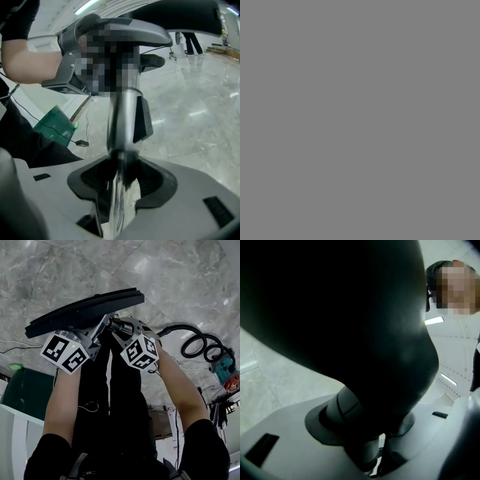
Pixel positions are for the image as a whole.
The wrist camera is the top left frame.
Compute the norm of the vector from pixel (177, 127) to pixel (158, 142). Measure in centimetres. Approximately 16.8 centimetres.
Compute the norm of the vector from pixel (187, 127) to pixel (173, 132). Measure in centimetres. Approximately 10.6 centimetres.
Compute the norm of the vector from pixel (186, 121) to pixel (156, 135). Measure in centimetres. Approximately 24.3 centimetres.
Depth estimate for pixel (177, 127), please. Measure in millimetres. It's about 399 millimetres away.
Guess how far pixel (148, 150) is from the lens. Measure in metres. It's about 0.415 metres away.
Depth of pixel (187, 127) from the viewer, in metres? Maybe 0.361 metres.
